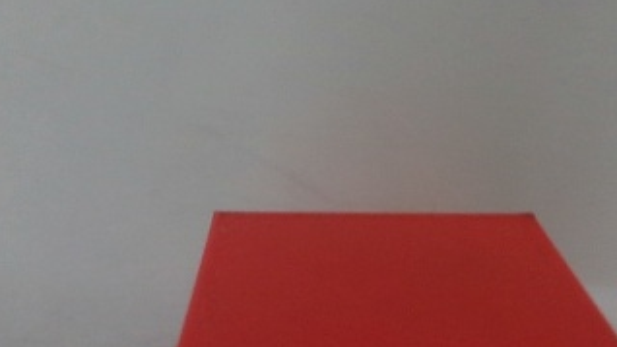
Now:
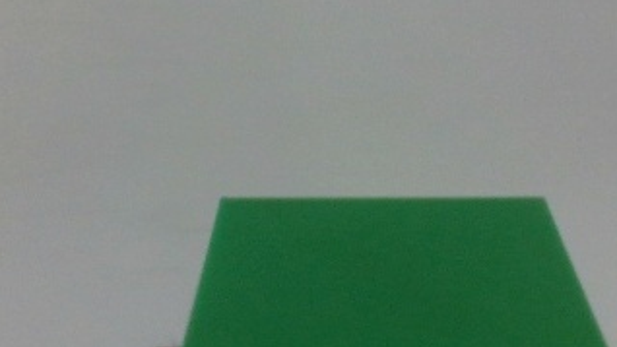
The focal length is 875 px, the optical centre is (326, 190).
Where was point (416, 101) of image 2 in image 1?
out of view
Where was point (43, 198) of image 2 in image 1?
out of view
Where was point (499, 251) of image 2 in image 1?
moved
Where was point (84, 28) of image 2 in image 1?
out of view
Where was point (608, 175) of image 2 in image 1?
out of view
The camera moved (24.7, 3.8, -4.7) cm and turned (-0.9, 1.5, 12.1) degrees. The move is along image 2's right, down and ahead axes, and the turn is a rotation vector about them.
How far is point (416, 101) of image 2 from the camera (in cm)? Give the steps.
Match in image 1: out of view, so can't triangulate
Depth ≈ 23.7 cm
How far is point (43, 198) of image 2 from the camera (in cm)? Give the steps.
Match in image 1: out of view, so can't triangulate
Depth ≈ 23.6 cm
